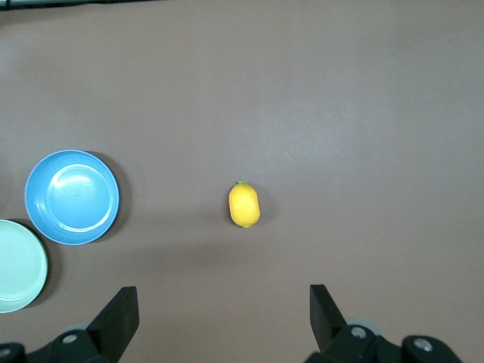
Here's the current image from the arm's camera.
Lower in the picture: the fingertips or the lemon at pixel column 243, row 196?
the fingertips
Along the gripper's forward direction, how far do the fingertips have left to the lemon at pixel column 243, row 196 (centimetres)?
39.8 centimetres
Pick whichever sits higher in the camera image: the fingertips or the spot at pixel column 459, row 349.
the fingertips
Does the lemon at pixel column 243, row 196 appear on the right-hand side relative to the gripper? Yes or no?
yes
